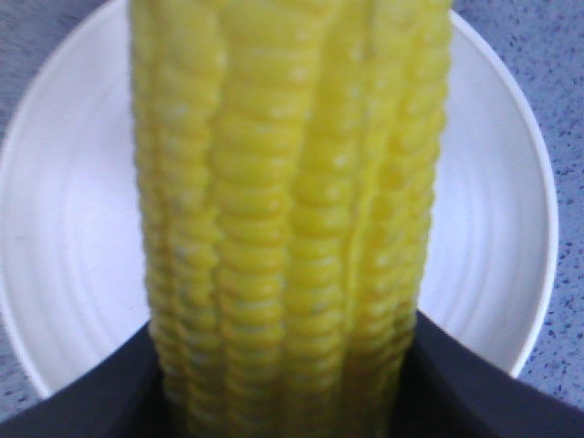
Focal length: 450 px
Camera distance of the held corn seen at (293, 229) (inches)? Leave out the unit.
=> 2.6
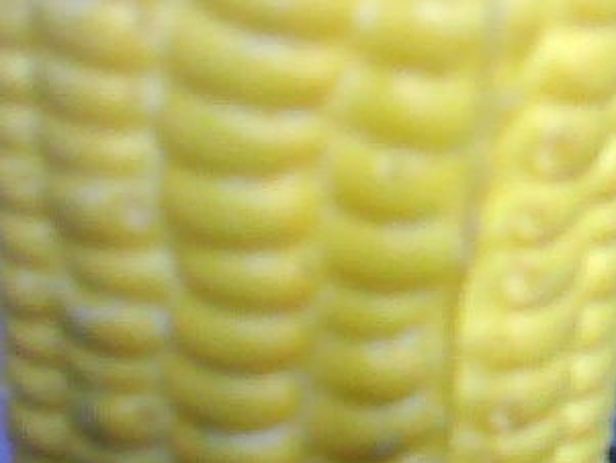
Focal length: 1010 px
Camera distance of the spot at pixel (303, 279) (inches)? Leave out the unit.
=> 2.7
